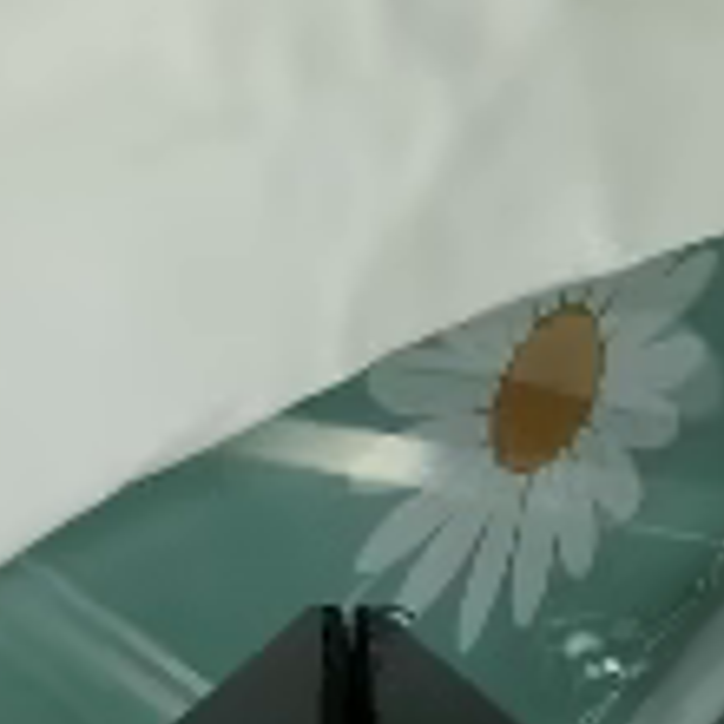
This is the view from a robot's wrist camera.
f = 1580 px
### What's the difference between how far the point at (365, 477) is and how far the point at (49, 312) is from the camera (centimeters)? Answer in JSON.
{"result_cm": 7.0}

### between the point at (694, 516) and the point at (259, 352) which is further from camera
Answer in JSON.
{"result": "point at (694, 516)"}

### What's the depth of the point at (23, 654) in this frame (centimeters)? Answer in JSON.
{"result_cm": 26.0}

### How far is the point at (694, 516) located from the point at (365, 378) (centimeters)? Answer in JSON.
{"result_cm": 15.3}

